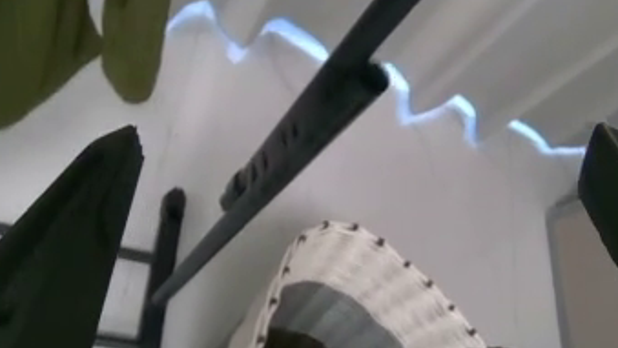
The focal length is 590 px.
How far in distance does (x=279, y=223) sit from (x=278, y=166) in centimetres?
65.5

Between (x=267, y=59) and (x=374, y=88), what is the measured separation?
0.93m

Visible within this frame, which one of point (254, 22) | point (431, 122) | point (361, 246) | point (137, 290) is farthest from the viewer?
point (431, 122)

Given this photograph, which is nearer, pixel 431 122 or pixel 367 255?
pixel 367 255

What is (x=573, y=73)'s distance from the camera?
1.17m

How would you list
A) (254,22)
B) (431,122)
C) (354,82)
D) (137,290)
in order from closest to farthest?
(354,82) < (137,290) < (254,22) < (431,122)

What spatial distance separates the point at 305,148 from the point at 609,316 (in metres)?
1.05

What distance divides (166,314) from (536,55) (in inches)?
33.74

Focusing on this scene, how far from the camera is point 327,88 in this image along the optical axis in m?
0.40

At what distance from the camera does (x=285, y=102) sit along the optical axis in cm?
123.4

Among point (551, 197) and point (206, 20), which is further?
point (551, 197)

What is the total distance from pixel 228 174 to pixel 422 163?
1.496ft

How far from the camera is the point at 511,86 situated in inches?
50.29

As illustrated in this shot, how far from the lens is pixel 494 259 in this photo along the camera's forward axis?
1.31 m

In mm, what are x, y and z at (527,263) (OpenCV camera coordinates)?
(502, 204, 1352)

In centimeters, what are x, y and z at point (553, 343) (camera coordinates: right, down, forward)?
(53.5, 37.0, 129.1)

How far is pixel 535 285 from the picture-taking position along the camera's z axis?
1335 millimetres

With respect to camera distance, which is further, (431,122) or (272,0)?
(431,122)

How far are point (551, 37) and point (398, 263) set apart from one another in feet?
2.20

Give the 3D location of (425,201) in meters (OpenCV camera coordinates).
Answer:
(0.256, 0.058, 1.295)

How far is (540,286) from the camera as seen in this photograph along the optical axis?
1.34m

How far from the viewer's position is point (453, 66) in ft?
4.02

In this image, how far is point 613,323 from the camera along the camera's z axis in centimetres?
121.2
